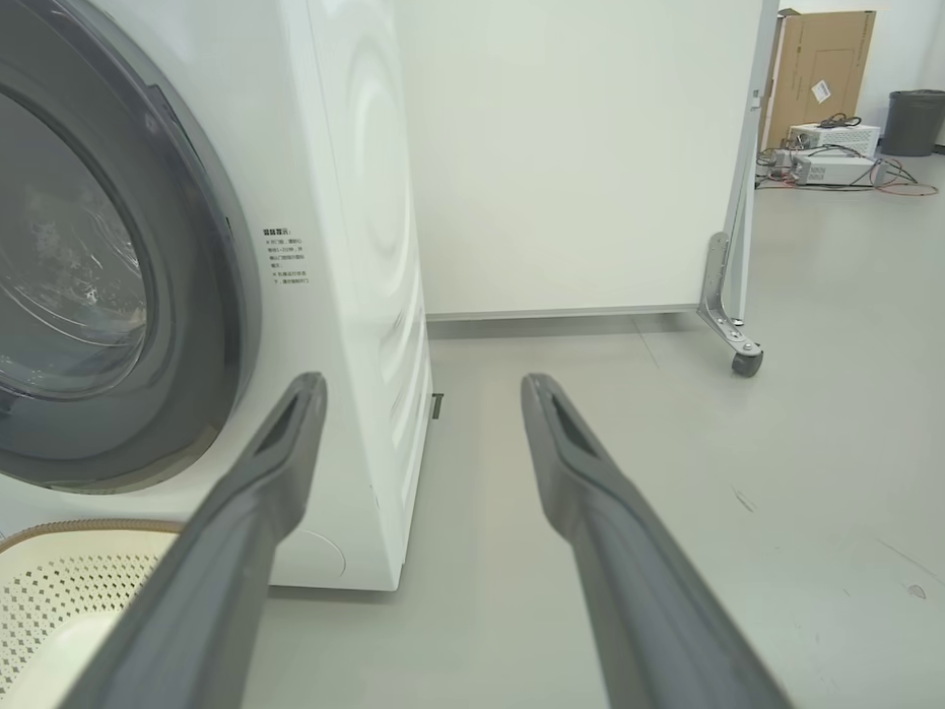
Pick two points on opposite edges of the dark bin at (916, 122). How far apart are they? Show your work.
Actual span: about 28.4 cm
Opposite edges: (888, 118), (940, 127)
Apparent span = sqrt((940 - 888)^2 + (127 - 118)^2) = 53 px
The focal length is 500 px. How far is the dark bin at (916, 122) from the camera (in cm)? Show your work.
Depth = focal length * actual span / apparent span = 500 * 28.4 / 53 = 267.9 cm
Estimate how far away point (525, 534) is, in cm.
69.5
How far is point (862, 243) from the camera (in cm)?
151.4
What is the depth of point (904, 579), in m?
0.559
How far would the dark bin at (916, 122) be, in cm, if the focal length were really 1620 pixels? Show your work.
Depth = focal length * actual span / apparent span = 1620 * 28.4 / 53 = 868.1 cm
